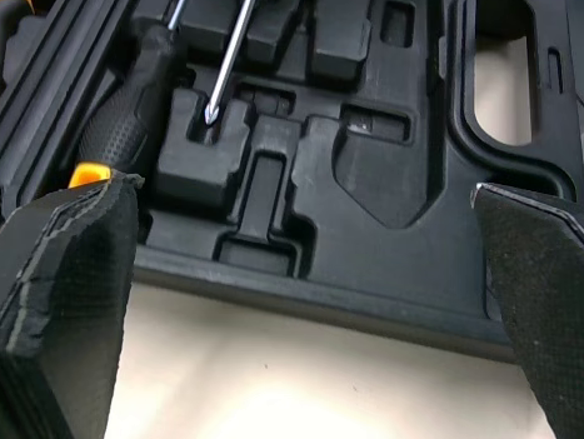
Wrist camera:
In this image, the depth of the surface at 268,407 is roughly 15.2 cm.
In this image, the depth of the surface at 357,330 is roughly 15.5 cm.
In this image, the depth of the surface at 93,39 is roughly 16.2 cm.
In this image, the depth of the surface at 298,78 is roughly 19.1 cm.
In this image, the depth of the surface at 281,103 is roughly 19.0 cm.
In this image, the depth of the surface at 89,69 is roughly 15.9 cm.
